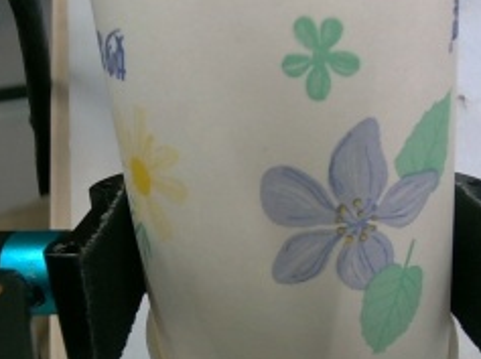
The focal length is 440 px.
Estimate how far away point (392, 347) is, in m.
0.08
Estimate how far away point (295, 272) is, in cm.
7.3
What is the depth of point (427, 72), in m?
0.07
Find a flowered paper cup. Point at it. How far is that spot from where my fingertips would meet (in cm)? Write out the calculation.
Where the fingertips would meet: at (285, 250), depth ≈ 11.2 cm
Flowered paper cup: at (283, 80), depth ≈ 6.3 cm
Ahead = object depth − fingertip depth = 6.3 − 11.2 = -4.9 cm
Right of the fingertips ≈ -0.4 cm
Down from the fingertips ≈ -2.7 cm
Straight-line distance = √(ahead² + right² + down²) = √((-4.9)² + (-0.4)² + (-2.7)²) = 5.6 cm
